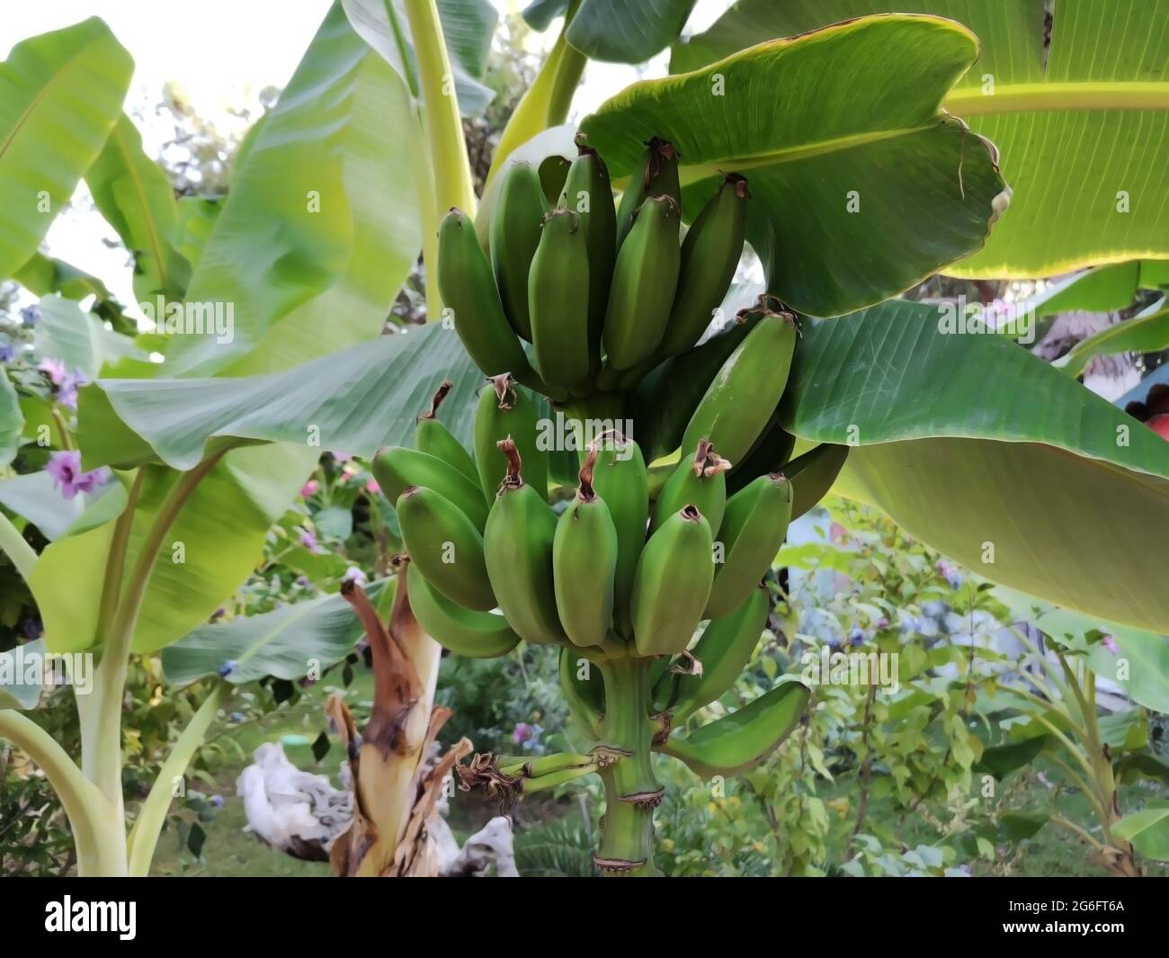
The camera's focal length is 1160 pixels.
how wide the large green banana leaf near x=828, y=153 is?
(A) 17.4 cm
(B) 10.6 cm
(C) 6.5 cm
A
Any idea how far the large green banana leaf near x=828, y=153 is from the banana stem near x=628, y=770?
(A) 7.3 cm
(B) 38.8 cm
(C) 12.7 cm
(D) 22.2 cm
B
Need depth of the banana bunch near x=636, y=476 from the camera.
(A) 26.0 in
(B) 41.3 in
A
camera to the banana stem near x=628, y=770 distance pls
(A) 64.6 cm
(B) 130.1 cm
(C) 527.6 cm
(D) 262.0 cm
A
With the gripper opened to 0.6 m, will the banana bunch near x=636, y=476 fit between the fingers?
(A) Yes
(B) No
A
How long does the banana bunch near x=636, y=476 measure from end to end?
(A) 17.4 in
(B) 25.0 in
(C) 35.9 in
A
